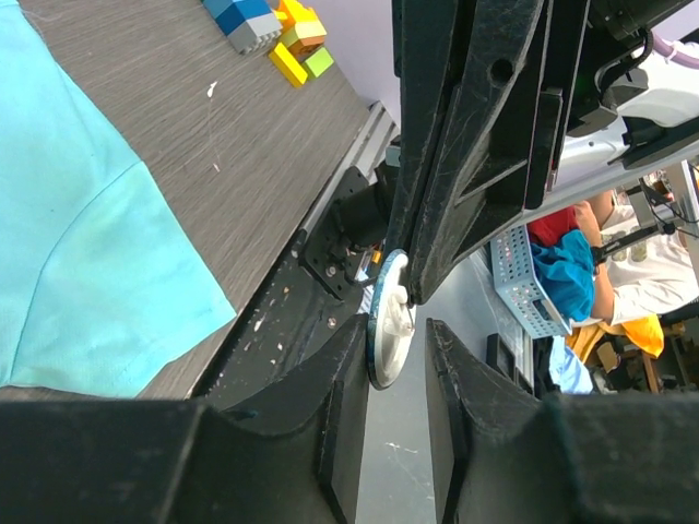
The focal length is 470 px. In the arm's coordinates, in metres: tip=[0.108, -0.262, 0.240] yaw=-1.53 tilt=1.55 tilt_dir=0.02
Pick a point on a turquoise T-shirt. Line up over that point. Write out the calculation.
Turquoise T-shirt: pixel (83, 297)
Where the gripper would land: (66, 450)
Error right in the picture ≈ -0.029 m, after correcting for the viewing angle (in raw pixels, the point is right of the landing spot)
Error up in the picture ≈ 0.082 m
Picture right, in the arm's axes = (cos(yaw), sin(yaw)) = (cos(-1.53), sin(-1.53)) = (0.041, -0.999)
Picture up, in the arm's axes = (-sin(yaw), cos(yaw)) = (0.999, 0.041)
Move = error right * picture right + error up * picture up = -0.029 * (0.041, -0.999) + 0.082 * (0.999, 0.041) = (0.081, 0.032) m
Target = tip + move = (0.108, -0.262) + (0.081, 0.032) = (0.189, -0.230) m
Length of the move = sqrt(0.081^2 + 0.032^2) = 0.087 m
Already lined up (within 0.02 m)? 0.087 >= 0.02, so no
